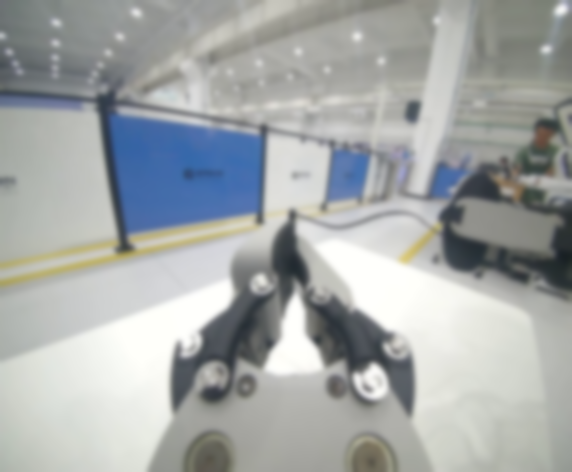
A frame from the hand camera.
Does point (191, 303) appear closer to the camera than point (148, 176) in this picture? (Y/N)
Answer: Y
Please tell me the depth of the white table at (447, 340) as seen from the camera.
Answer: Estimated at 0.38 m.
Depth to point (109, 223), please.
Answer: Roughly 1.78 m.
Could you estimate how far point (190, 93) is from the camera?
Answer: About 5.82 m from the camera.
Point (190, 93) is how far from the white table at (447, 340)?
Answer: Somewhere around 7.45 m.
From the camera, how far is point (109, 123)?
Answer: Roughly 1.53 m from the viewpoint.
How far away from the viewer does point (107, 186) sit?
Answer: About 1.68 m.
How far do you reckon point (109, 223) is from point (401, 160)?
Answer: Close to 4.99 m.
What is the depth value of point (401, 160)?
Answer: The depth is 4.44 m.
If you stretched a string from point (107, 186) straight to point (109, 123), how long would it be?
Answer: roughly 0.48 m
